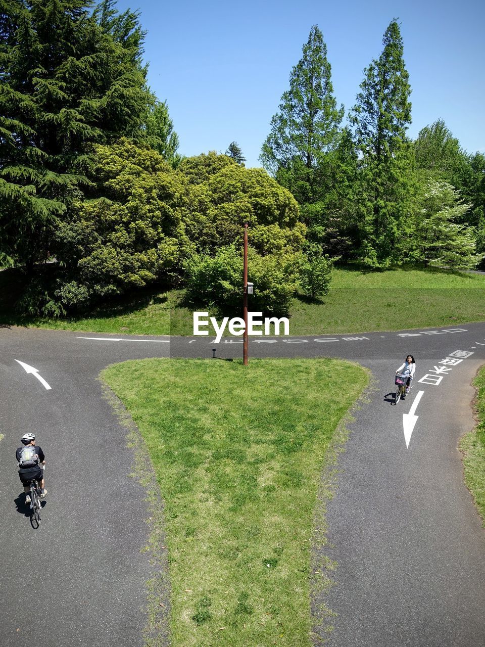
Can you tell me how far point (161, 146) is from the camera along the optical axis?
38.2 metres

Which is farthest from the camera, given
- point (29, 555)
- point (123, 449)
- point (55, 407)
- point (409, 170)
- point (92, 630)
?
point (409, 170)

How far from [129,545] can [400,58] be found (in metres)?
46.0

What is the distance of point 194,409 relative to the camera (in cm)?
1427

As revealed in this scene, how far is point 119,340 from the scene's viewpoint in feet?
78.8

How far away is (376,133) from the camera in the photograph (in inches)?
1555

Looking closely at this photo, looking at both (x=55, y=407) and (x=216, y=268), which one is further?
(x=216, y=268)

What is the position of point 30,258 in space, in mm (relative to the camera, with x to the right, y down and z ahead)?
(-15017, -4589, 27703)

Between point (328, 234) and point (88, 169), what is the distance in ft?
89.3

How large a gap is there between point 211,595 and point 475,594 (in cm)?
472

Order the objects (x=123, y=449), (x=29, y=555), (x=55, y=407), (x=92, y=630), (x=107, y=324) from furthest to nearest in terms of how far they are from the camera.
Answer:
1. (x=107, y=324)
2. (x=55, y=407)
3. (x=123, y=449)
4. (x=29, y=555)
5. (x=92, y=630)

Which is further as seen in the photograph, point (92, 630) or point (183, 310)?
point (183, 310)

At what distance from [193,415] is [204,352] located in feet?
26.8

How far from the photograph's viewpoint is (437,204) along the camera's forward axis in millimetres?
42531

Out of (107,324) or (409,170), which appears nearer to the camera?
(107,324)

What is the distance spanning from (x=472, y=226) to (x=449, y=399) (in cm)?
3794

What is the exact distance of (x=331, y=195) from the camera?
39.0m

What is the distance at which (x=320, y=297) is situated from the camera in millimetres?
33688

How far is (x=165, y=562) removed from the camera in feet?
25.2

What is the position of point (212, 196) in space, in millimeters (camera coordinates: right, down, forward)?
(-2399, -10142, 31281)

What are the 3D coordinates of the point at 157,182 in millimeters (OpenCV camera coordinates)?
(-6046, -10088, 28000)

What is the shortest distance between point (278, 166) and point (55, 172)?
72.2ft

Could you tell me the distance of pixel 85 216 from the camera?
26.4m
